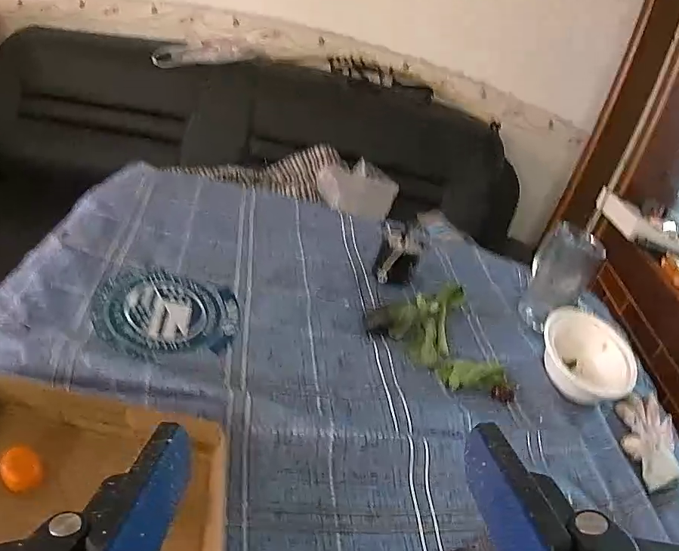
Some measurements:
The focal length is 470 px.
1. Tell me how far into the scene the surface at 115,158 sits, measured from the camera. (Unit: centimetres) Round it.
124 centimetres
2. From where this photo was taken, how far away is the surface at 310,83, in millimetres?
1320 millimetres
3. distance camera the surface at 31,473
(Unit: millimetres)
240 millimetres
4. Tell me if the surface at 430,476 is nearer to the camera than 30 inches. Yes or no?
yes
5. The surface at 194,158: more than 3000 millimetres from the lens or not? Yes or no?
no
